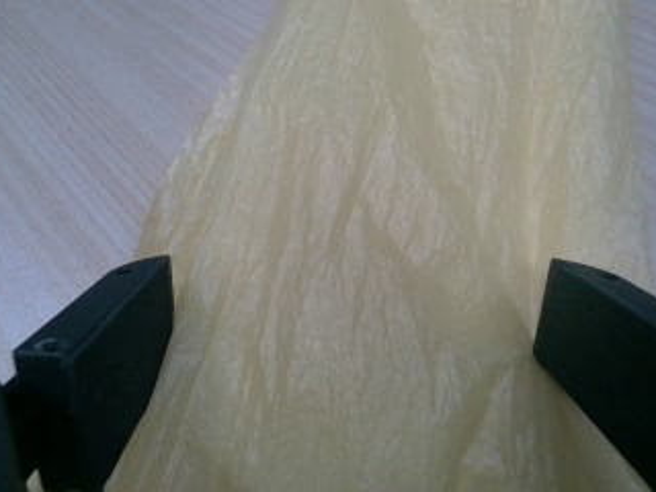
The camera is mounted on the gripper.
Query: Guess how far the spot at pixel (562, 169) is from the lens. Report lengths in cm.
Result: 11.5
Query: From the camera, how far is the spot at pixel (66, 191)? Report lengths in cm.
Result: 12.0
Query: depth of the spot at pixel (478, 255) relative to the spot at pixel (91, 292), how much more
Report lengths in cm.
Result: 2.9
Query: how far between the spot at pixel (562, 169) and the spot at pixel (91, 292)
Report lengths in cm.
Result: 11.1
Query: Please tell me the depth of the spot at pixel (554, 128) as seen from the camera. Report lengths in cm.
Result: 12.3
